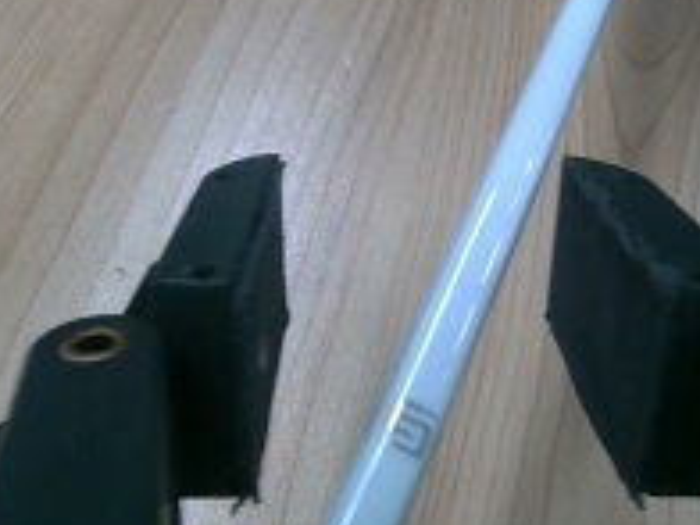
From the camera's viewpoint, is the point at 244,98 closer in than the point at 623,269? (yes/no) no
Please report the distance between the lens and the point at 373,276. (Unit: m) 0.170
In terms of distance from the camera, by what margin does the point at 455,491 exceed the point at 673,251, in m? 0.071
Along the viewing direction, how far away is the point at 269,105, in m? 0.191
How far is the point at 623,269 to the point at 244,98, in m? 0.129
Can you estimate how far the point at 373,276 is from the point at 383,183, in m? 0.024
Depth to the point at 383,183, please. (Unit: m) 0.181
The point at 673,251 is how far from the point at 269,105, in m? 0.130
